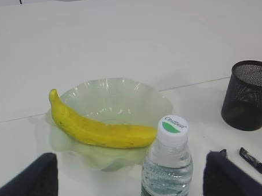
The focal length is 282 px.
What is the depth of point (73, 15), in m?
0.954
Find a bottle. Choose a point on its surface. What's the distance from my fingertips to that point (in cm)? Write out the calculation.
Where the fingertips would meet: at (131, 172), depth ≈ 12.0 cm
Bottle: at (166, 182), depth ≈ 31.8 cm
Forward = object depth − fingertip depth = 31.8 − 12.0 = 19.8 cm
Right of the fingertips ≈ 4.3 cm
Down from the fingertips ≈ 6.3 cm
Distance = √(forward² + right² + down²) = √(19.8² + 4.3² + 6.3²) = 21.2 cm
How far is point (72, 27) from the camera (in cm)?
88.1
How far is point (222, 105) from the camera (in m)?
0.561
